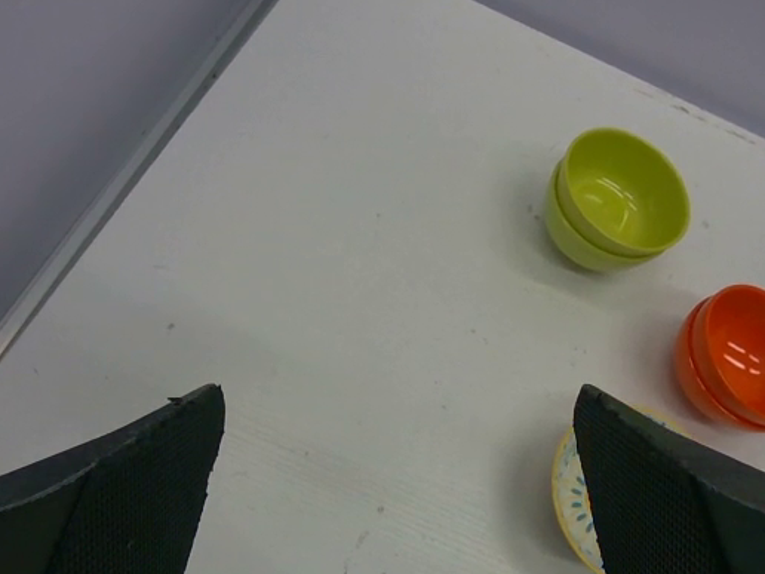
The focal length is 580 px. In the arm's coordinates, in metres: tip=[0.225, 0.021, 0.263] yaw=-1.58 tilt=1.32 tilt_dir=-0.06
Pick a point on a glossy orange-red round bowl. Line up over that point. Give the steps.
Glossy orange-red round bowl: at (690, 381)
Going straight down, the gripper lands at: (321, 544)
Error right in the picture ~ 0.262 m
Error up in the picture ~ 0.116 m
Picture right, in the arm's axes = (cos(yaw), sin(yaw)) = (cos(-1.58), sin(-1.58)) = (-0.009, -1.000)
Picture up, in the arm's axes = (-sin(yaw), cos(yaw)) = (1.000, -0.009)
Move = error right * picture right + error up * picture up = 0.262 * (-0.009, -1.000) + 0.116 * (1.000, -0.009) = (0.114, -0.263) m
Goal = tip + move = (0.225, 0.021) + (0.114, -0.263) = (0.339, -0.242) m
Distance to move = sqrt(0.114**2 + (-0.263)**2) = 0.287 m
Lined up before the move (within 0.02 m)? 0.287 >= 0.02, so no
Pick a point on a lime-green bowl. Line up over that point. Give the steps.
Lime-green bowl: at (620, 192)
Going straight down, the gripper lands at: (321, 544)
Error right in the picture ~ 0.231 m
Error up in the picture ~ 0.289 m
Picture right, in the arm's axes = (cos(yaw), sin(yaw)) = (cos(-1.58), sin(-1.58)) = (-0.009, -1.000)
Picture up, in the arm's axes = (-sin(yaw), cos(yaw)) = (1.000, -0.009)
Move = error right * picture right + error up * picture up = 0.231 * (-0.009, -1.000) + 0.289 * (1.000, -0.009) = (0.287, -0.234) m
Goal = tip + move = (0.225, 0.021) + (0.287, -0.234) = (0.512, -0.213) m
Distance to move = sqrt(0.287**2 + (-0.234)**2) = 0.370 m
Lined up before the move (within 0.02 m)? 0.370 >= 0.02, so no
